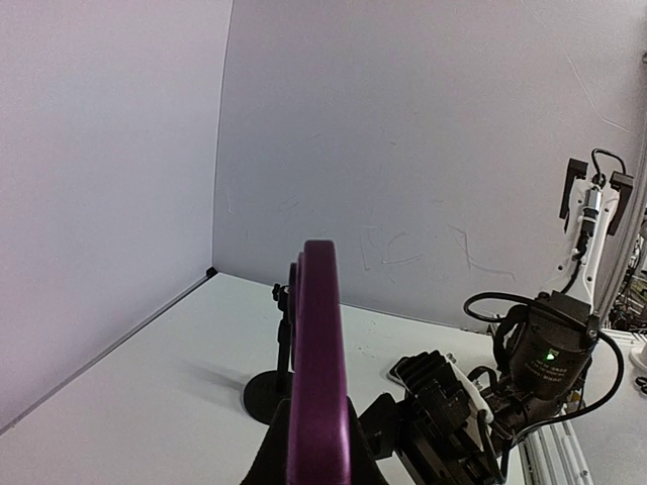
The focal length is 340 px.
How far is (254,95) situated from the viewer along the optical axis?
2.500 feet

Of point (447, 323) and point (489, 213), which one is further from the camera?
point (447, 323)

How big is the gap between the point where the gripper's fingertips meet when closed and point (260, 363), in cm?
51.7

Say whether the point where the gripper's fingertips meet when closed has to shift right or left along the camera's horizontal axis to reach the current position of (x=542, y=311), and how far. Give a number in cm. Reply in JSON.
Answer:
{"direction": "right", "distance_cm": 18.0}

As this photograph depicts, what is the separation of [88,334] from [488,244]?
839 millimetres

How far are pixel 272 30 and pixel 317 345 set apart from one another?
31.97 inches

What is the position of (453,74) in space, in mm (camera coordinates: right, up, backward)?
(296, 344, -635)

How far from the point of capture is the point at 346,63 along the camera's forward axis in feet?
2.257

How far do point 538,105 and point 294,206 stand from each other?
2.007 ft

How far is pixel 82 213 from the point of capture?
0.460m

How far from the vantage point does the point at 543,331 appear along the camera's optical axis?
208 millimetres

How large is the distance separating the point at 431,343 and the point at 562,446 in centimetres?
35.3

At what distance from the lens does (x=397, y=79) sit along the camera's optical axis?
2.201 ft

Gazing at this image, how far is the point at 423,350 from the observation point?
0.651m

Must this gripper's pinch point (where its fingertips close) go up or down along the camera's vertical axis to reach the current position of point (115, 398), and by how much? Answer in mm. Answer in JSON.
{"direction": "down", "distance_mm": 195}

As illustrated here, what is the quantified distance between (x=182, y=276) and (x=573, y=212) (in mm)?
785

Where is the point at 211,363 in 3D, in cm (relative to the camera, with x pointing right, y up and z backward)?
(-17.7, -22.1, -55.2)

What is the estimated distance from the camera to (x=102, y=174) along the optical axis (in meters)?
0.487

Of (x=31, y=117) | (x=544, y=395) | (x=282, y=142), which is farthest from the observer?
(x=282, y=142)

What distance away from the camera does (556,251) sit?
67.0 cm

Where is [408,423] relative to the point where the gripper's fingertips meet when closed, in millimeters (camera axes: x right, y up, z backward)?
(71, -88, -132)

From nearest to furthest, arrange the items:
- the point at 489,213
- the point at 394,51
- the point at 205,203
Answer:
the point at 394,51 → the point at 489,213 → the point at 205,203

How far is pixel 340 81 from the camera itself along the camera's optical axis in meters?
0.704

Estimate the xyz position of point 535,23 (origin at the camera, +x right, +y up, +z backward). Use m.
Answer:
(0.485, 0.466, -0.545)

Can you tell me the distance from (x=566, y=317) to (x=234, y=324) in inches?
23.44

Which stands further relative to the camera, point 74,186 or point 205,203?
point 205,203
